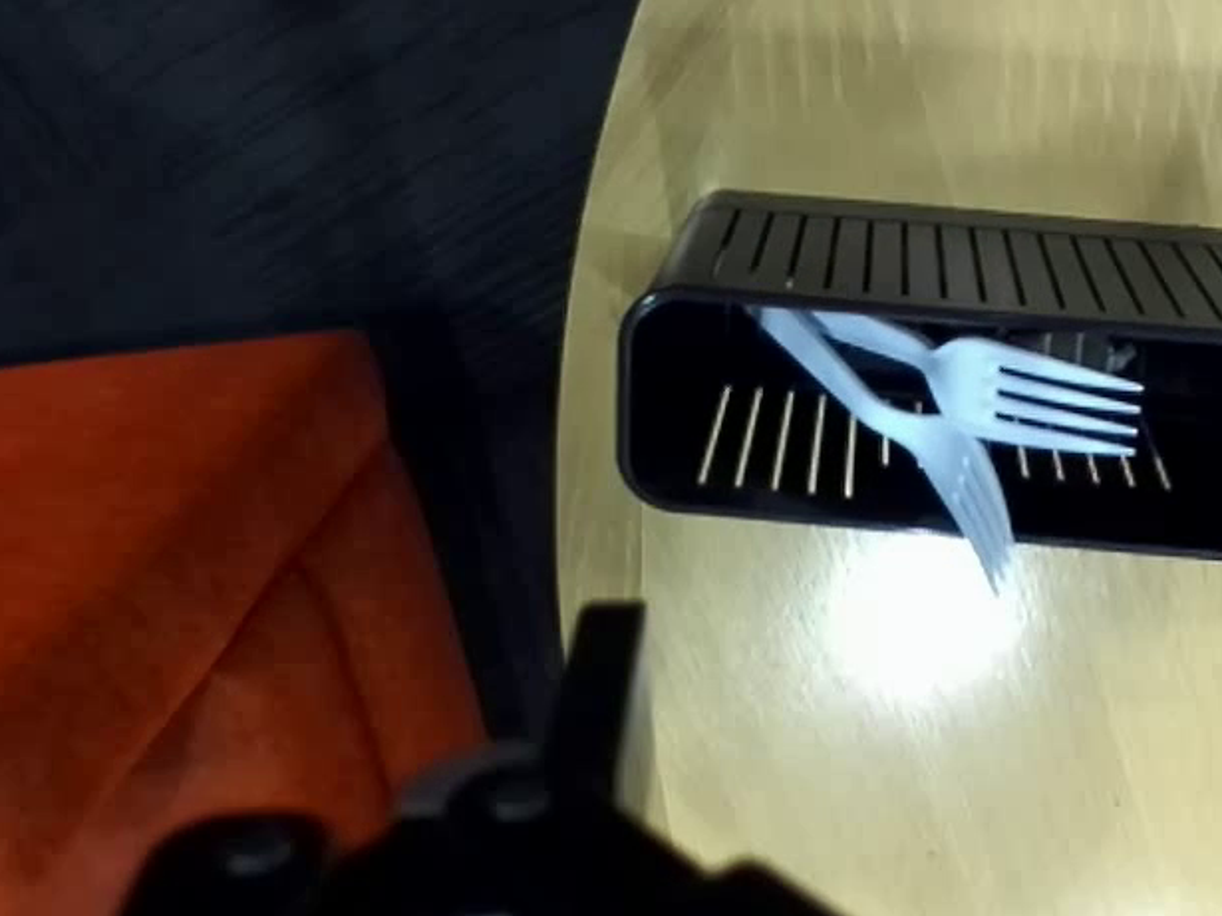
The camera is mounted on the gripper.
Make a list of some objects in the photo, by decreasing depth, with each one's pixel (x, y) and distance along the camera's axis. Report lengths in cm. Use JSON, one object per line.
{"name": "white plastic fork", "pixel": [958, 467], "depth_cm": 37.8}
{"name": "white plastic fork", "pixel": [998, 392], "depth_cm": 36.9}

